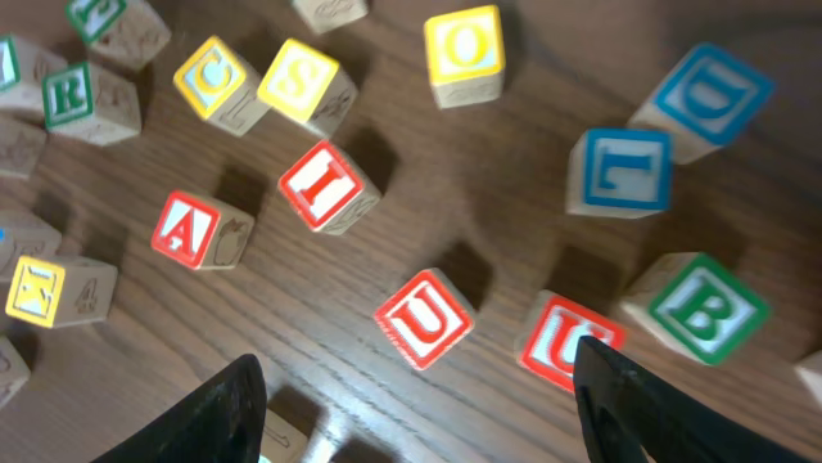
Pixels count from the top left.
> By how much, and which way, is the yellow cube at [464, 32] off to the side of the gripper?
Right by 2.3cm.
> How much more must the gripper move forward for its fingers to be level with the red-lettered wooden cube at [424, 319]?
~6.5cm.
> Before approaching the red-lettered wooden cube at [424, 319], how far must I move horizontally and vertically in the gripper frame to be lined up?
Right by 0.7cm / down by 3.1cm.
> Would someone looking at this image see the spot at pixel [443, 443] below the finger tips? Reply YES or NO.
YES.
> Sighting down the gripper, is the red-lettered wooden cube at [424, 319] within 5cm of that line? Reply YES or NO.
YES.
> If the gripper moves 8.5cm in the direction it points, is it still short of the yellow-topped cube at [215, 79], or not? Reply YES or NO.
YES.
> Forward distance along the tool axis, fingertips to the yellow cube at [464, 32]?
~11.9cm.
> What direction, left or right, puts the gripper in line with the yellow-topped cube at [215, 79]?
Left.
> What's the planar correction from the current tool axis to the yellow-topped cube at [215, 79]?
Left by 9.1cm / up by 5.5cm.
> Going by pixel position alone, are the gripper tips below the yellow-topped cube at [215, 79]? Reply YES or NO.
YES.
